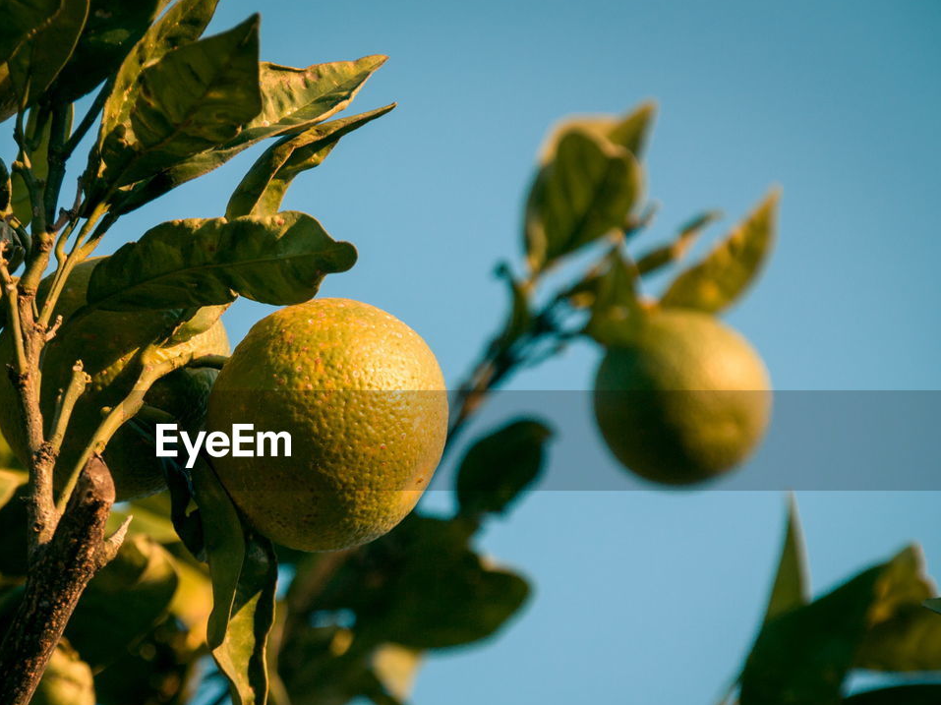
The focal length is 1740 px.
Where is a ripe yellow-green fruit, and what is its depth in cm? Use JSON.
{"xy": [330, 422], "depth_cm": 52.6}
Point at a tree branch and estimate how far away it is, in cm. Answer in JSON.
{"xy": [21, 660], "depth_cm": 45.8}
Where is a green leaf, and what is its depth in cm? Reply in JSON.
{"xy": [239, 618], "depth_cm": 53.1}
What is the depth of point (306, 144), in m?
0.536
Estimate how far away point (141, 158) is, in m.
0.512
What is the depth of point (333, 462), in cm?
52.9
